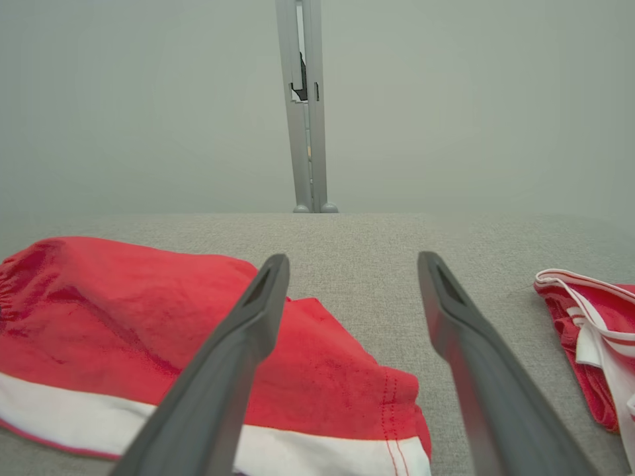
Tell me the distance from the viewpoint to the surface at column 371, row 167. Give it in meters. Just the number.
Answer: 0.716
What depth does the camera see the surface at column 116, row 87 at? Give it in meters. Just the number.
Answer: 0.661
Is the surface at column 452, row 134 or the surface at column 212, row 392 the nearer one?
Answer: surface at column 212, row 392
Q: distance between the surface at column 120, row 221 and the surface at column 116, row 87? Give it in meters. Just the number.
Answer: 0.372
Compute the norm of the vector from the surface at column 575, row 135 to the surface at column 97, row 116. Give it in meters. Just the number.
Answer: 1.001
